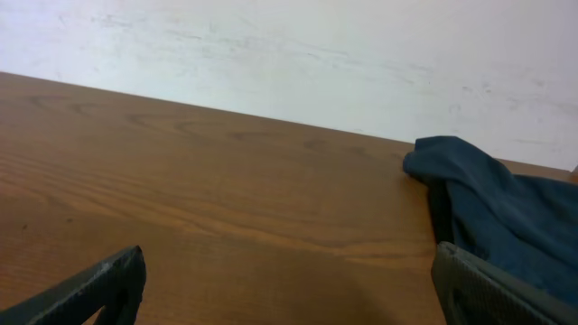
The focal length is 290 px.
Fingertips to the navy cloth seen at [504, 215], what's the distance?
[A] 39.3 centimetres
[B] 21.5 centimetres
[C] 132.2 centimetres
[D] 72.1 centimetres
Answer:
[A] 39.3 centimetres
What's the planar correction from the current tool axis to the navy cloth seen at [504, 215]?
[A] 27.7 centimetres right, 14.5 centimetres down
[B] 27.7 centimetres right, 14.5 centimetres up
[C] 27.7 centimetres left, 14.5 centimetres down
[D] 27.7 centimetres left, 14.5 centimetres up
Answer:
[A] 27.7 centimetres right, 14.5 centimetres down
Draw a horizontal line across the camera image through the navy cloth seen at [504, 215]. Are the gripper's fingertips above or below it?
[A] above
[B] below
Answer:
[B] below
